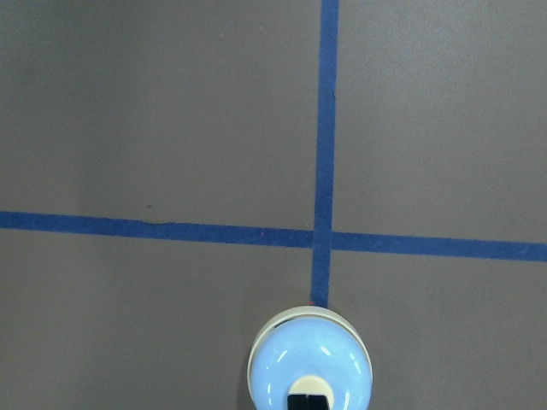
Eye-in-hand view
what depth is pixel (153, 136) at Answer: ~22.7 centimetres
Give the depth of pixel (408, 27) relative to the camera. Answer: ~22.3 centimetres
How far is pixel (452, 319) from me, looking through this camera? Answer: ~21.6 centimetres
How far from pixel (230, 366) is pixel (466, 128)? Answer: ~18.7 centimetres
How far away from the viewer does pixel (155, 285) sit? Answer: ~22.3 centimetres
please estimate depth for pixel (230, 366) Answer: ~21.9 centimetres
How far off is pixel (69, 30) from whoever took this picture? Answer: ~23.2 centimetres
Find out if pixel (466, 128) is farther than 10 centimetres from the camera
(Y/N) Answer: Y
